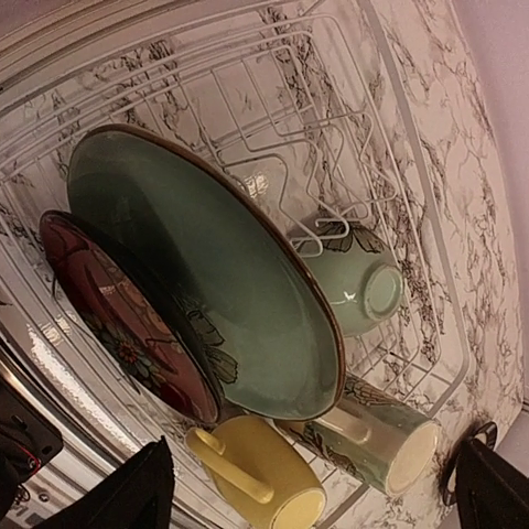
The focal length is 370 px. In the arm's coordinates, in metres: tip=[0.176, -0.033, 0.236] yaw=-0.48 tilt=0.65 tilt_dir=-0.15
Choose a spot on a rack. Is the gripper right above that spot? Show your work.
Rack: at (282, 110)
Where the gripper would land: (207, 360)
Gap right in the image ~ 0.139 m
Gap up in the image ~ 0.146 m
Image right, in the arm's axes = (cos(yaw), sin(yaw)) = (cos(-0.48), sin(-0.48)) = (0.887, -0.462)
Image up, in the arm's axes = (-sin(yaw), cos(yaw)) = (0.462, 0.887)
Move = gap right * image right + gap up * image up = 0.139 * (0.887, -0.462) + 0.146 * (0.462, 0.887) = (0.191, 0.065) m
Goal = tip + move = (0.176, -0.033) + (0.191, 0.065) = (0.367, 0.032) m
Length of the move = sqrt(0.191**2 + 0.065**2) = 0.202 m
Lined up (within 0.02 m)? 0.202 >= 0.02, so no
